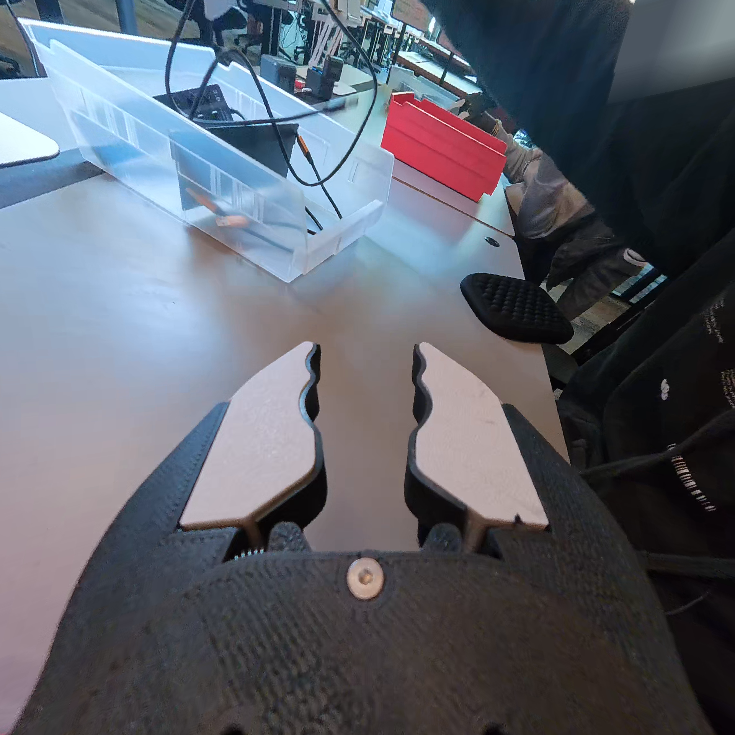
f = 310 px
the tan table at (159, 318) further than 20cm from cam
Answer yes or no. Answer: Yes
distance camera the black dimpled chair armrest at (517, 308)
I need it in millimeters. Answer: 433
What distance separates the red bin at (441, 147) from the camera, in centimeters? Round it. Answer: 68
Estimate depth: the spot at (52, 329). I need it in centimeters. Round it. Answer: 21
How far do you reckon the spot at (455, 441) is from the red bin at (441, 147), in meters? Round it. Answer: 0.79
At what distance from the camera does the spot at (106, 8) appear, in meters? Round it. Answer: 2.93
